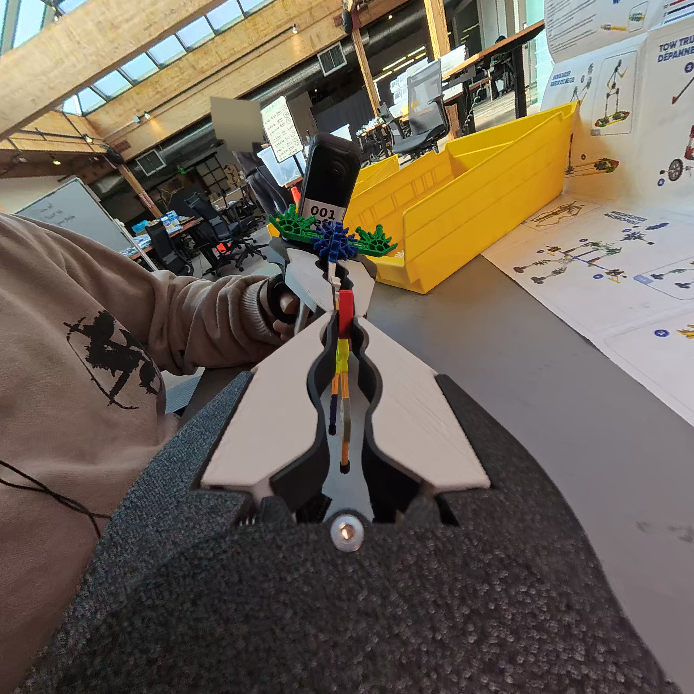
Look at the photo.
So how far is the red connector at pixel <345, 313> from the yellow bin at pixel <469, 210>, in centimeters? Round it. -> 27 centimeters.
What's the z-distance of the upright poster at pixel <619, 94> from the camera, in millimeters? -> 290 millimeters.
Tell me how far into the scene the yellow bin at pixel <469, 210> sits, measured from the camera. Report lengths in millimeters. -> 330 millimeters.
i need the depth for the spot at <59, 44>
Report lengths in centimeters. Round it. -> 385 centimeters.
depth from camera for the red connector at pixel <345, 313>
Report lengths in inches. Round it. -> 5 inches.
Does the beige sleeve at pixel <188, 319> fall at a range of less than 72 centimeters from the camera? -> Yes.
